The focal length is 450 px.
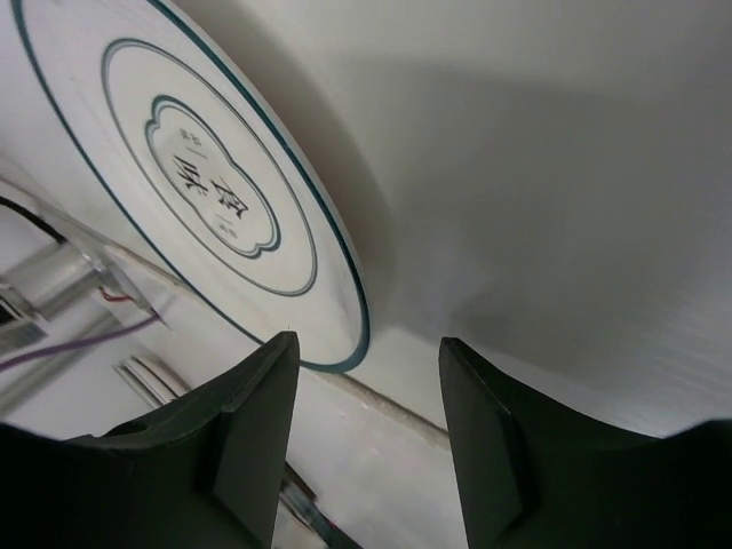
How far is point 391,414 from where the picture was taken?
236 millimetres

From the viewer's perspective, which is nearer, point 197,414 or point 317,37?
point 197,414

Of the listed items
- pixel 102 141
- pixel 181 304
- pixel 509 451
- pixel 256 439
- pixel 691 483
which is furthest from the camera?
pixel 181 304

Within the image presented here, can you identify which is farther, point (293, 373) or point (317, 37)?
point (293, 373)

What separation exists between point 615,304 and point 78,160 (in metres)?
0.357

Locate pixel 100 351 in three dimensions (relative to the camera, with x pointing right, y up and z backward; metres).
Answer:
(-0.426, -0.111, -0.692)

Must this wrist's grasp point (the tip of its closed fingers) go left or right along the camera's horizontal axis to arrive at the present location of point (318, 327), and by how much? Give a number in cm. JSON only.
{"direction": "left", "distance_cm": 2.3}

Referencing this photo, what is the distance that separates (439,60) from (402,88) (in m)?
0.013

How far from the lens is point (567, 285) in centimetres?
11.3

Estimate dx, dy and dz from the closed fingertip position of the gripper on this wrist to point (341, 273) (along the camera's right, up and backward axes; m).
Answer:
(-0.009, 0.024, -0.008)

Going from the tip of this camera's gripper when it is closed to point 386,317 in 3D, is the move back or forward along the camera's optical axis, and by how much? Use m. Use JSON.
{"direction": "forward", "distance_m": 0.035}

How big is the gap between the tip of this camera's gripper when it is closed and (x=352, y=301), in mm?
21

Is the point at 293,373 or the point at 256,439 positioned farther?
the point at 293,373

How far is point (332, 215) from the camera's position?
0.442 feet

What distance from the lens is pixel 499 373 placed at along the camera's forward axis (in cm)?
10.6

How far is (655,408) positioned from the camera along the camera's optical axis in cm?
12.2

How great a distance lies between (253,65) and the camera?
0.133 metres

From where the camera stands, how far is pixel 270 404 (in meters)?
0.105

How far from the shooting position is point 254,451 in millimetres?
91

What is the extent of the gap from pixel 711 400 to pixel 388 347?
0.120 m

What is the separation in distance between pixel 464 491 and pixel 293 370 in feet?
0.198

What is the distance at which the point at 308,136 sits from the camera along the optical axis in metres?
0.139

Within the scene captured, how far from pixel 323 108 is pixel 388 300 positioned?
2.98 inches

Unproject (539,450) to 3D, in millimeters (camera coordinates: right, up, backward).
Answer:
(22, -23, -60)

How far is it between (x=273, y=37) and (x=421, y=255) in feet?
0.245

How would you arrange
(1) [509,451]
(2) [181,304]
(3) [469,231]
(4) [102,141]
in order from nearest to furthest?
1. (1) [509,451]
2. (3) [469,231]
3. (4) [102,141]
4. (2) [181,304]

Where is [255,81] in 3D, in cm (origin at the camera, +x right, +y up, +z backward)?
(-3.7, 6.1, -13.8)
